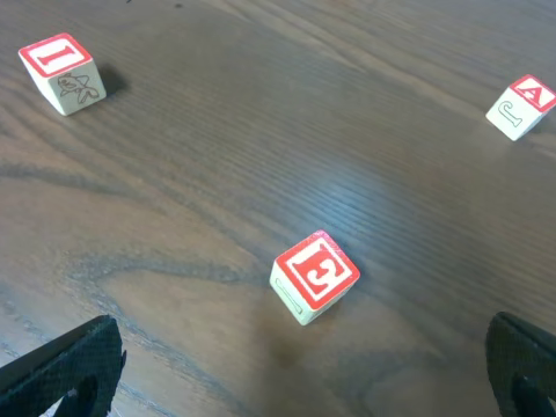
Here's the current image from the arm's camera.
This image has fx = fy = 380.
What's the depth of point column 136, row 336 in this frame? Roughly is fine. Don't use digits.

one hundred eighty millimetres

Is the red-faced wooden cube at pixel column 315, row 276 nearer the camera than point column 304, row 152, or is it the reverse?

the red-faced wooden cube at pixel column 315, row 276

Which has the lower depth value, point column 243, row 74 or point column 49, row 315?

point column 49, row 315

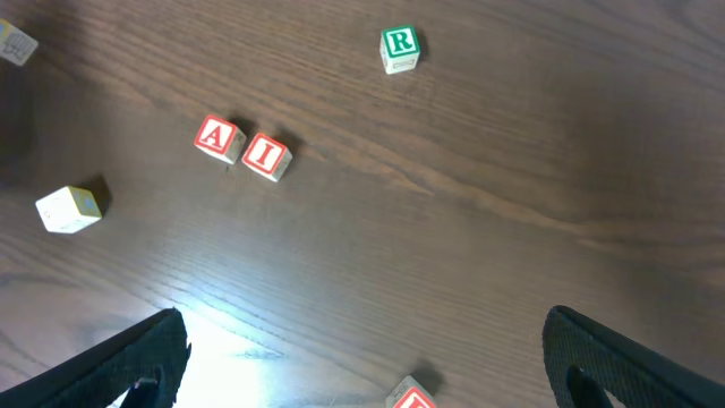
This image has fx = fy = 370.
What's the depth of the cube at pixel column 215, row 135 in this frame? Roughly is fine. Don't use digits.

three hundred twenty-five millimetres

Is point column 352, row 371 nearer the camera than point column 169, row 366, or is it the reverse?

point column 169, row 366

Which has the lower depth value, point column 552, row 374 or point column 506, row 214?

point column 552, row 374

